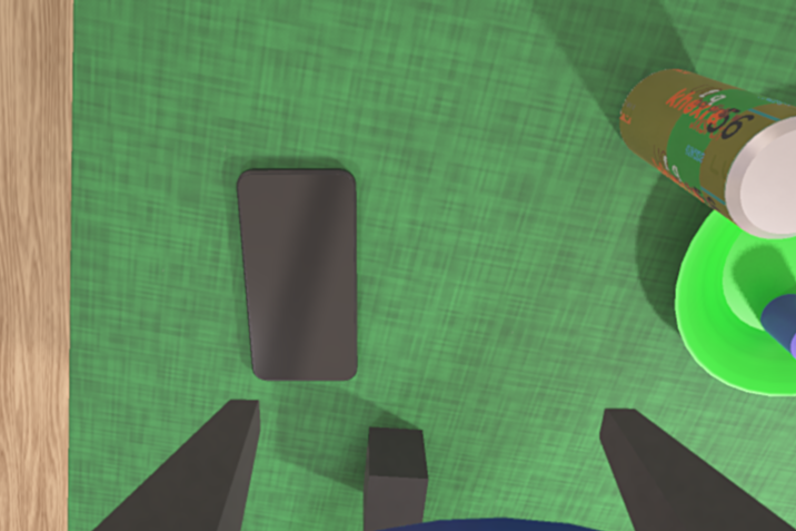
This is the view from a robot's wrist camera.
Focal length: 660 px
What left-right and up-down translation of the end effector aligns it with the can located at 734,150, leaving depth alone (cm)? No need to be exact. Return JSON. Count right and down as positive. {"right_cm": 14, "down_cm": -1}
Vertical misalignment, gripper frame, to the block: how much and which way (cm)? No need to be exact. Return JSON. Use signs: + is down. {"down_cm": 23}
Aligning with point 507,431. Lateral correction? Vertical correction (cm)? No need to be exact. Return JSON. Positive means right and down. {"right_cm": 9, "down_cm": 23}
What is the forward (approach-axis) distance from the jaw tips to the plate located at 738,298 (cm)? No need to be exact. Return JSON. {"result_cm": 28}
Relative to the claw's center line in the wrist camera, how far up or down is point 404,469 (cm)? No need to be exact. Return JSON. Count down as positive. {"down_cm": 23}
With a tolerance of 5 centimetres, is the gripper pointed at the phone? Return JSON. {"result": false}
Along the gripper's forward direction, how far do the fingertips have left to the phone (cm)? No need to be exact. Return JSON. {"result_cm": 27}
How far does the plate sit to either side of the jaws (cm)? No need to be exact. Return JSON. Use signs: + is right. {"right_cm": 23}
